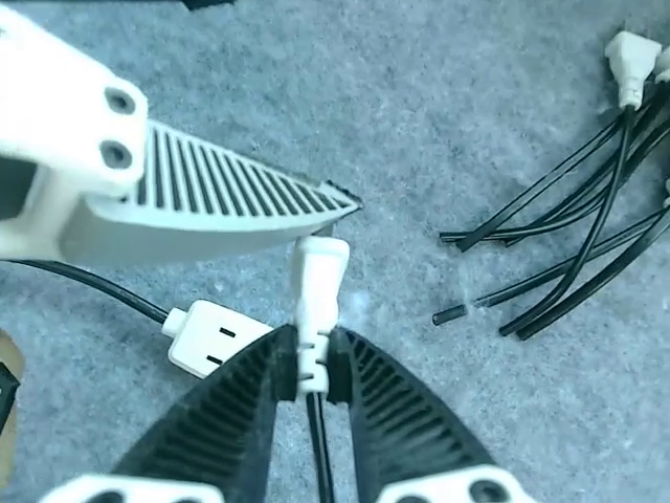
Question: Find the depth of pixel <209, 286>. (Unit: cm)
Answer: 21.7 cm from the camera.

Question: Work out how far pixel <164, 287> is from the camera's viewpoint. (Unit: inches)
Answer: Its depth is about 8.5 in.

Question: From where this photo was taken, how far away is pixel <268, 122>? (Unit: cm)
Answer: 22.8 cm from the camera.

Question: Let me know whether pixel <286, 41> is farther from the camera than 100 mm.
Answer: yes

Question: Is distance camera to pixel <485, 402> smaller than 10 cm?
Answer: no

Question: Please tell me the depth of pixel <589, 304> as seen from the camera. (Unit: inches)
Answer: Approximately 9.2 in.

